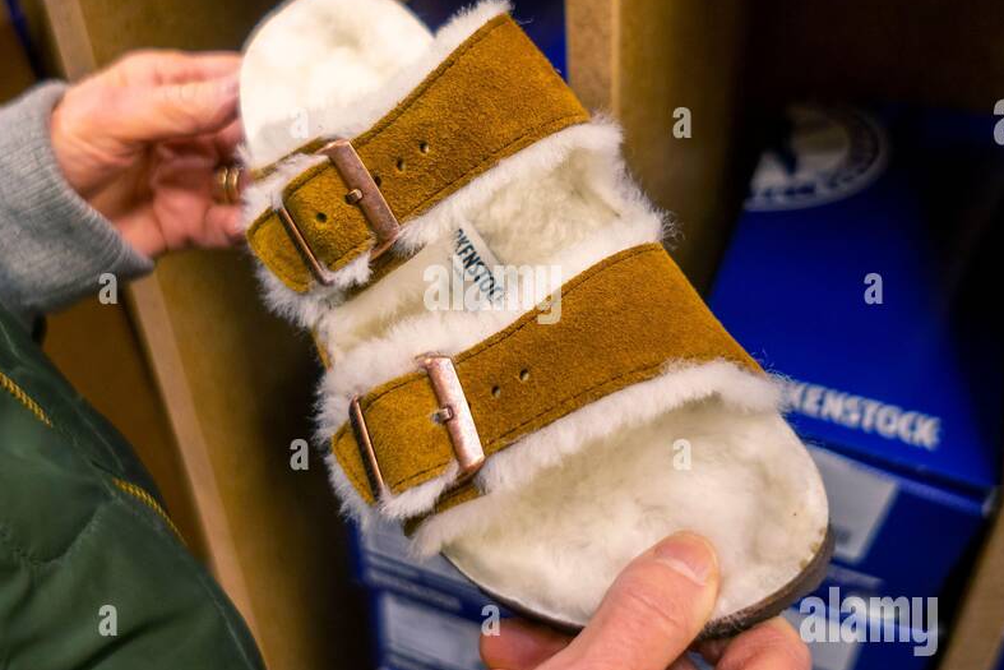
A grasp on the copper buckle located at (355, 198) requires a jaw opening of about 3.7 cm.
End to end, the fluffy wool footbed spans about 24.9 cm.
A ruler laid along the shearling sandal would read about 24.6 cm.
